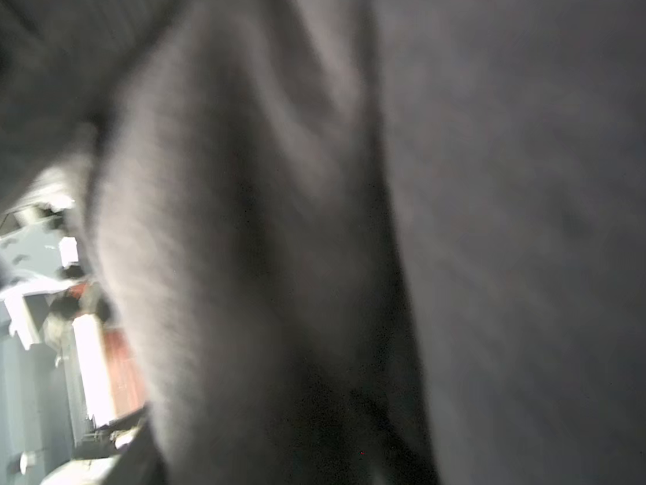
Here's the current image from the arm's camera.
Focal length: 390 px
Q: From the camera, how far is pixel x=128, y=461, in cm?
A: 7.5
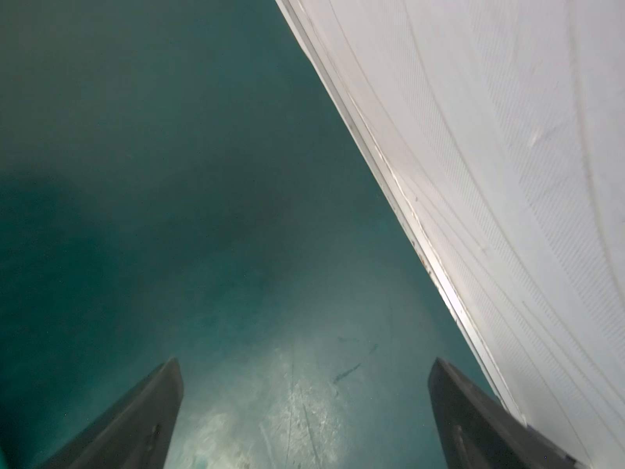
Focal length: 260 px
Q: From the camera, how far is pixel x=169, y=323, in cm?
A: 17.0
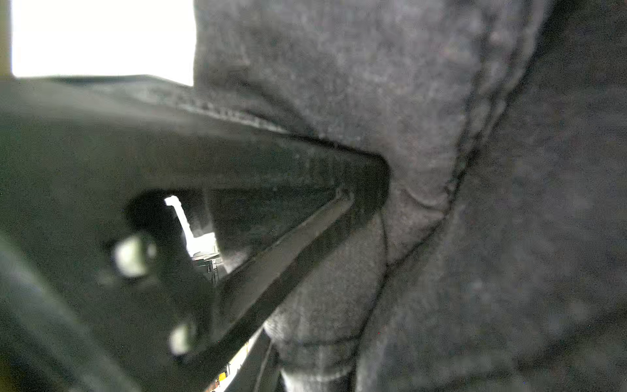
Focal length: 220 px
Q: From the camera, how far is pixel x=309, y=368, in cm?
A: 6.9
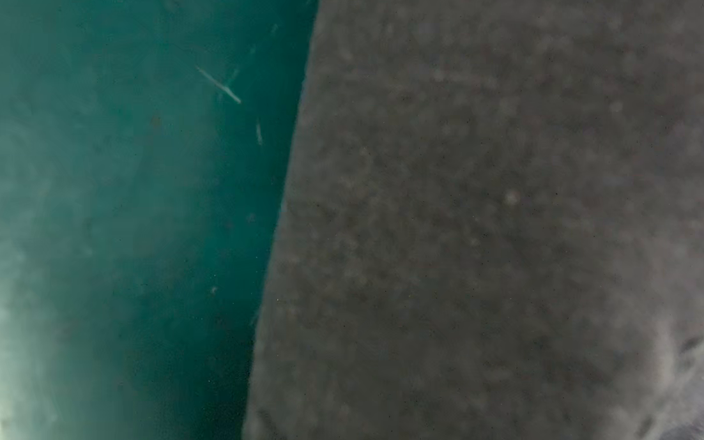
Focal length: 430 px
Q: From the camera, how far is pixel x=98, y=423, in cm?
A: 8.7
